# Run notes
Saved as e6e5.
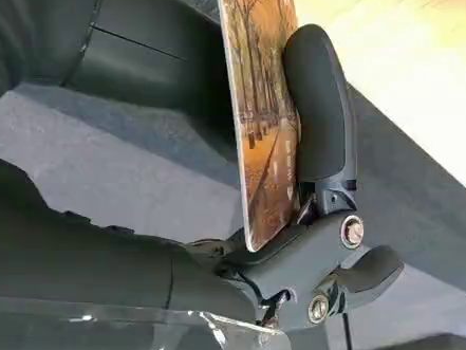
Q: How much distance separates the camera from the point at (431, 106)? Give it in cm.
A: Approximately 28.6 cm.
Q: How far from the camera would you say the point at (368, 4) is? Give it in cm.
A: The depth is 21.9 cm.
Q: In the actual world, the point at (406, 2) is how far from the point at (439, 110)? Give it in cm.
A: Straight line: 10.0 cm.
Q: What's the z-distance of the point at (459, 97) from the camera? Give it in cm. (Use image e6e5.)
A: That's 28.0 cm.
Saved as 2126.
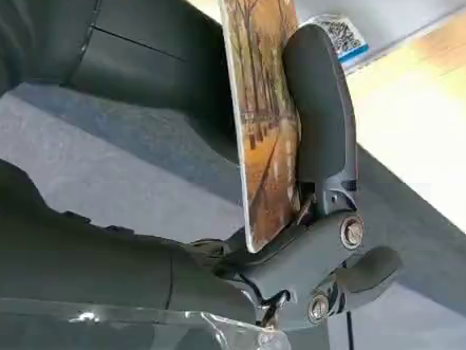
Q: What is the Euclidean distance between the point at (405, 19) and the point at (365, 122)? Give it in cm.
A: About 9.6 cm.
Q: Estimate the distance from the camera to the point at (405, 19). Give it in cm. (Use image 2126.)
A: The depth is 15.3 cm.
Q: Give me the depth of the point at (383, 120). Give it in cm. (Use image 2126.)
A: It's roughly 24.3 cm from the lens.
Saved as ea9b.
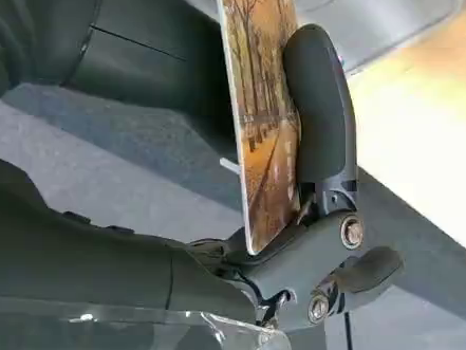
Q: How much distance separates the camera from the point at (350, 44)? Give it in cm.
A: Roughly 16.3 cm.
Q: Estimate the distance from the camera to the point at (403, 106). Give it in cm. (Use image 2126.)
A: Maybe 23.3 cm.
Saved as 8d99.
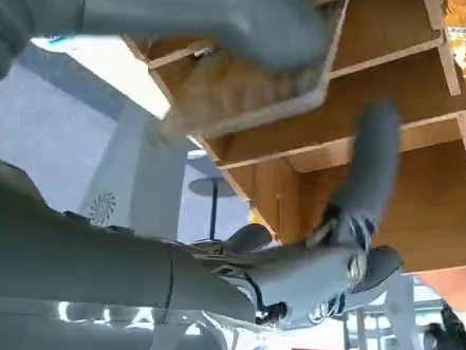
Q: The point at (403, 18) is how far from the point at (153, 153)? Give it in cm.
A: ~133.9 cm
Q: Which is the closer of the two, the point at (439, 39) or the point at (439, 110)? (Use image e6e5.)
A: The point at (439, 39) is the nearer one.
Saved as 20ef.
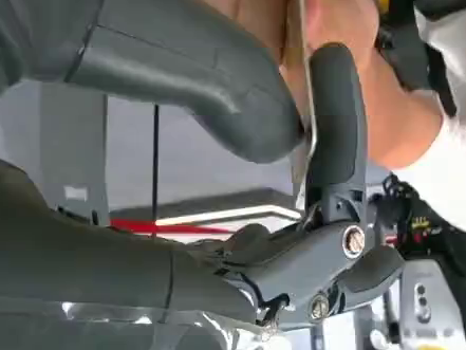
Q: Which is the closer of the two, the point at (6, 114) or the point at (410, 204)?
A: That would be the point at (6, 114).
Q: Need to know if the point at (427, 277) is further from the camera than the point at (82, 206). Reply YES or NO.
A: YES
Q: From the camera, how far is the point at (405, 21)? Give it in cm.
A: Depth: 87.6 cm.
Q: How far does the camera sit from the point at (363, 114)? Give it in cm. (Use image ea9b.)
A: Roughly 23.8 cm.
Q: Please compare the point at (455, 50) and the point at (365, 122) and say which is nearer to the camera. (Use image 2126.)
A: The point at (455, 50) is the nearer one.
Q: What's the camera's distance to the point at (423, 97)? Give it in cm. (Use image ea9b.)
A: Maybe 22.7 cm.
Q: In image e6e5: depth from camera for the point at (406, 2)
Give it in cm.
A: 21.8 cm or so.
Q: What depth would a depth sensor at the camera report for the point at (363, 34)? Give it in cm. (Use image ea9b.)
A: Somewhere near 15.9 cm.
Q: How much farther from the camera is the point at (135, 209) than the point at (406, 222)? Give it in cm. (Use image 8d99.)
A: Estimated 111.1 cm.
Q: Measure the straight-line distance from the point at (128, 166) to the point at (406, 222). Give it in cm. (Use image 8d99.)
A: approx 123.6 cm
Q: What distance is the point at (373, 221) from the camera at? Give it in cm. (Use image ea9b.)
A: 205.8 cm, roughly.
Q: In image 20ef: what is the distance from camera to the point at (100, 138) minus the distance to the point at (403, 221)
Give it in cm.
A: Estimated -42.2 cm.
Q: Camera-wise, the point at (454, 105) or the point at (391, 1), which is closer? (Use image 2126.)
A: Should be the point at (391, 1).
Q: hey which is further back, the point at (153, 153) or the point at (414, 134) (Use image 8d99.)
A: The more distant is the point at (153, 153).
